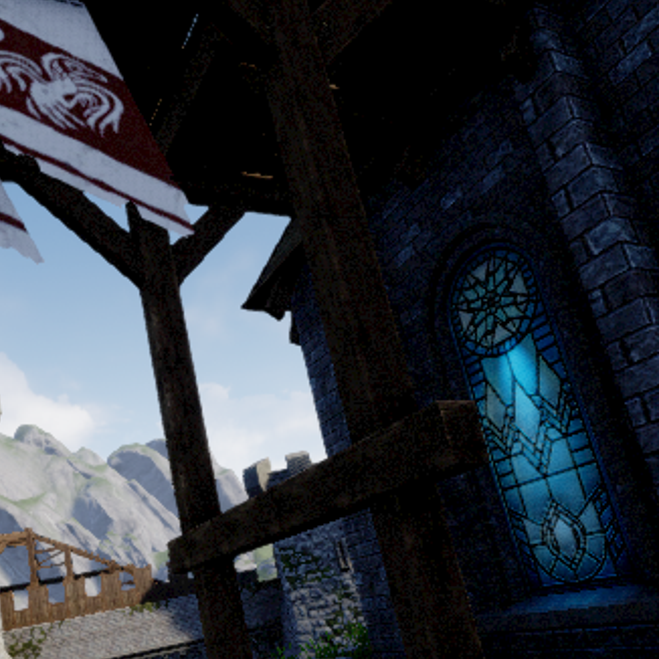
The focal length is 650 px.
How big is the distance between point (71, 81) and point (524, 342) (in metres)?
4.87

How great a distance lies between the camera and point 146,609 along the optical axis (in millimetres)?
33986

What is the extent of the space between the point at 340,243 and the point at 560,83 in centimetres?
330

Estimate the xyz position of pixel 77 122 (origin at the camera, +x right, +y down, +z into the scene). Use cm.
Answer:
(-160, -127, 418)

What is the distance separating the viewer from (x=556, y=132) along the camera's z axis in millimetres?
6361

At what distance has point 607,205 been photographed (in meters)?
5.93

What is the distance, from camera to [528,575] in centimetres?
677

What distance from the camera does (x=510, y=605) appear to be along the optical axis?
6.77 metres

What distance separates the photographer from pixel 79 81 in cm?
454

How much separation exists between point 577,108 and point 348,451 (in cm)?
410

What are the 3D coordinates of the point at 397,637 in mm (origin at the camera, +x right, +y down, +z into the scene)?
(900, 4102, 8187)

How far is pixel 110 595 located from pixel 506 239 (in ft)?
114

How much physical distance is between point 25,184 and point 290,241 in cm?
446

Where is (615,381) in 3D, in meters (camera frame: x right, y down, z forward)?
(2.52, 0.52, 6.16)

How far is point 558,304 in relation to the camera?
21.7ft

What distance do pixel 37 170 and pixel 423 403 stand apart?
16.6ft

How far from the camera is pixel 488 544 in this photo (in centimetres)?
701

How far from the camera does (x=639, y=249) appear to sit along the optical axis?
587 cm
